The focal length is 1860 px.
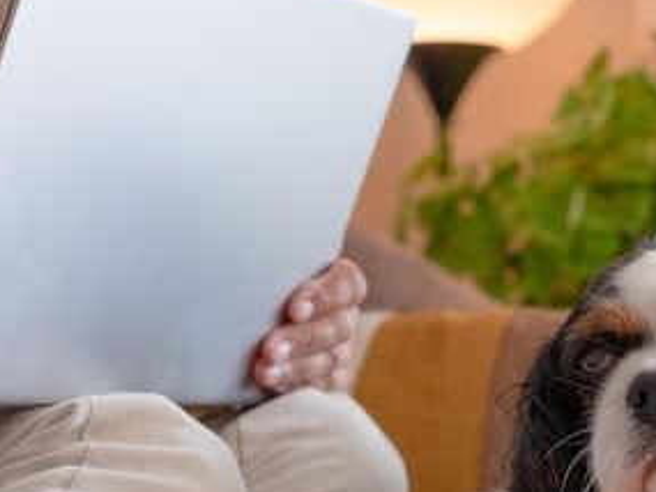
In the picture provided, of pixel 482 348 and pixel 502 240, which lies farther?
pixel 502 240

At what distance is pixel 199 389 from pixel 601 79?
1442mm

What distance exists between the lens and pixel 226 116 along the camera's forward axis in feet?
4.42

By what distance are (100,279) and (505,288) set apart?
1600mm

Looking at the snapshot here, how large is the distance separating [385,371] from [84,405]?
0.87 meters

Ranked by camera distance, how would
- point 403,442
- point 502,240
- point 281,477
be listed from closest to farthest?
point 281,477 < point 403,442 < point 502,240

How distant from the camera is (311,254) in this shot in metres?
1.53

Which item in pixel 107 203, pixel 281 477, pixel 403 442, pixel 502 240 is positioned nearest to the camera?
pixel 107 203

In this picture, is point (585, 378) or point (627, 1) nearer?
point (585, 378)

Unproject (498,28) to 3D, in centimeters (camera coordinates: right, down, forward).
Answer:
(27, -34, 293)

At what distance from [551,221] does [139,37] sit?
1500 mm

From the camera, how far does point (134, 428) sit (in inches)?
50.9

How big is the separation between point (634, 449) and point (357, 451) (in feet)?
0.91

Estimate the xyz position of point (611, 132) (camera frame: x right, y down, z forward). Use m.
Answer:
(0.41, -0.16, 2.70)

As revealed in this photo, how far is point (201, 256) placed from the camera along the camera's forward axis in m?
1.38

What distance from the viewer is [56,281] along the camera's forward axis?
126 centimetres

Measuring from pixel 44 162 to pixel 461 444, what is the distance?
3.11 ft

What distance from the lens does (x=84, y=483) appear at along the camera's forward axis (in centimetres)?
122

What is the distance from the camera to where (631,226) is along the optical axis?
2627 millimetres

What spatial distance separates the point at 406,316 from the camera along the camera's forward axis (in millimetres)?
2208

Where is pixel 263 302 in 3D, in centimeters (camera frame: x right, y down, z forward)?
(-5, 5, 151)

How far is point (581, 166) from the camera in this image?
2.73m

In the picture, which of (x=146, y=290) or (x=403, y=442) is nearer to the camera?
(x=146, y=290)
